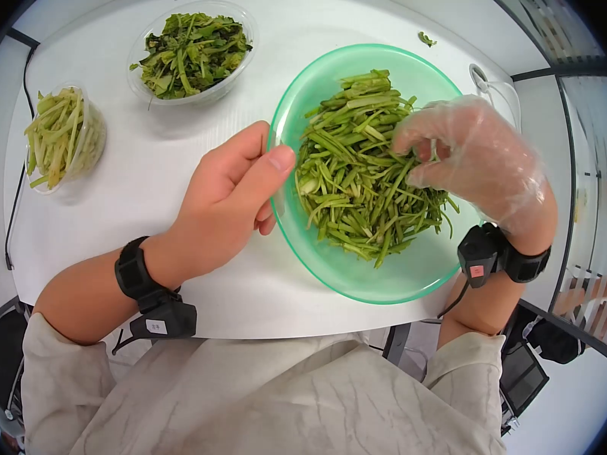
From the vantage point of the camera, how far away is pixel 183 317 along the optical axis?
0.542ft

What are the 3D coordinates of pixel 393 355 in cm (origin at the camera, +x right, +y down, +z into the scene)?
(19.3, 26.8, 41.5)

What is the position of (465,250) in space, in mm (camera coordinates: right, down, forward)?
(131, 17, 155)

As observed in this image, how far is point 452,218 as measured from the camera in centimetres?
22.8

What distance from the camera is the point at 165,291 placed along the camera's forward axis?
17.4 centimetres

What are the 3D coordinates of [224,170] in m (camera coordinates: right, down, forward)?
(-0.053, -0.038, 0.146)

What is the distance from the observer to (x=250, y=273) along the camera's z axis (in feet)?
0.79

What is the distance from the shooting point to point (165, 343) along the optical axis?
23.8 cm

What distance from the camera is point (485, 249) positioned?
5.75 inches

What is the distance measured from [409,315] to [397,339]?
15.8 centimetres

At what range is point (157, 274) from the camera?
159mm

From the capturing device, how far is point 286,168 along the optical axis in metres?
0.14

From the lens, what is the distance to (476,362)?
180 mm
